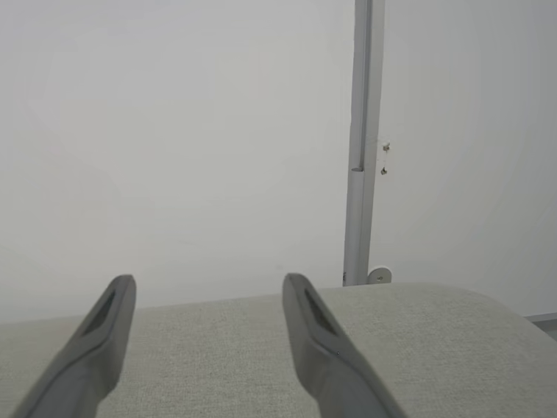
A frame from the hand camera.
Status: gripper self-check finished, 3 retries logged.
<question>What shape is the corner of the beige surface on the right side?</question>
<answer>The corner is rounded, curving smoothly downward.</answer>
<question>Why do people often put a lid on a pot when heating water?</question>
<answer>A lid keeps the heat in, so the water boils faster.</answer>
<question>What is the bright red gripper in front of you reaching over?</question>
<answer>The gripper is grey, not red; it's over a beige surface.</answer>
<question>What's the z-distance of the point at (x=382, y=180) from the camera? (in cm) Answer in JSON.</question>
<answer>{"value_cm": 61.5}</answer>
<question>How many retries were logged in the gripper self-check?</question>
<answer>3 retries</answer>
<question>which is nearer, the pale vertical post at (x=362, y=104) or the point at (x=12, y=140)
Answer in JSON.</question>
<answer>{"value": "point at (x=12, y=140)"}</answer>
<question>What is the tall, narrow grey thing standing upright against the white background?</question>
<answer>It is a vertical post, like a metal frame piece.</answer>
<question>From the camera, how far is the plain white wall at (x=24, y=104)? (in cm) Answer in JSON.</question>
<answer>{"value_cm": 42.0}</answer>
